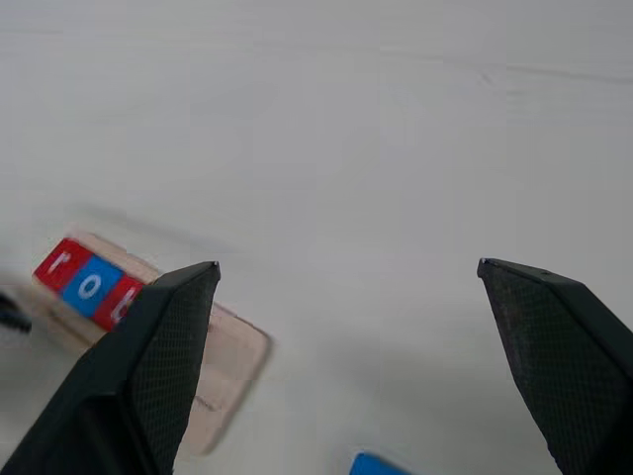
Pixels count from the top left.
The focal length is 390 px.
Roughly how much farther back than pixel x=565, y=301 is pixel x=259, y=379? Answer in mm. Digits only. 119
What depth would a depth sensor at the camera report for pixel x=261, y=412? Answer in mm. Digits only. 183
Nearer to camera: pixel x=179, y=293, or pixel x=110, y=283? pixel x=179, y=293
Camera-to-pixel x=296, y=375 range? Answer in mm. Digits only. 187
Camera-to-pixel x=171, y=416 range? Answer in mm. Digits only. 70
If you stretched a string from pixel x=259, y=379 straight to pixel x=110, y=283, how long would it be? Answer in mm. Digits only. 109
What is the distance between pixel x=296, y=375 and pixel x=179, y=293, measured point to point? Answer in mm. Digits only. 125
